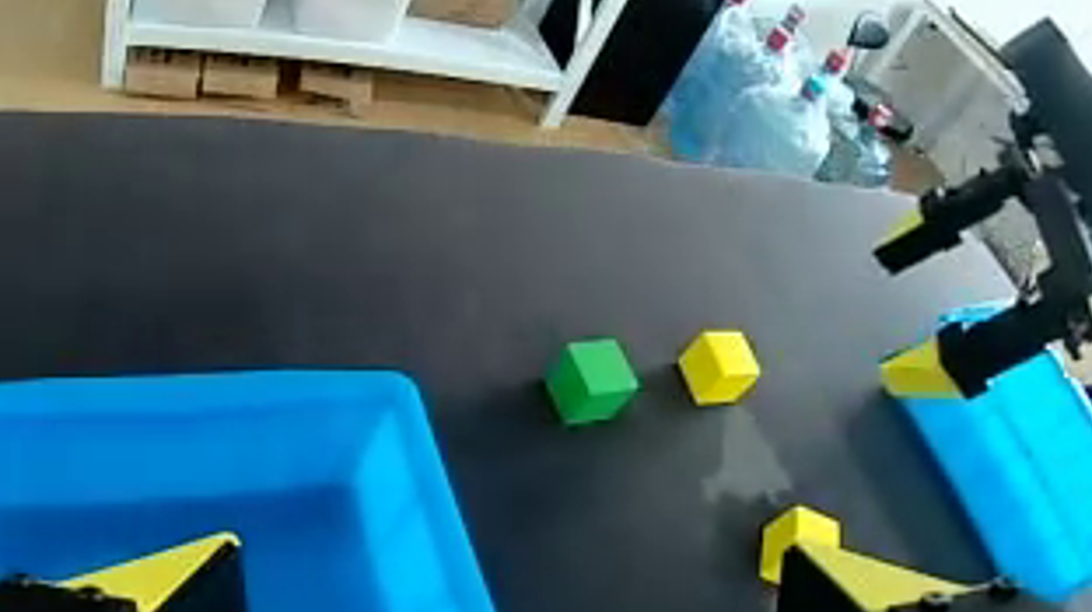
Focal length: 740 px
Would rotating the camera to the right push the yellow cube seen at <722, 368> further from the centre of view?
No
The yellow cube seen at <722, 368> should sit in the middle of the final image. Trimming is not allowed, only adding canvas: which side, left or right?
Right
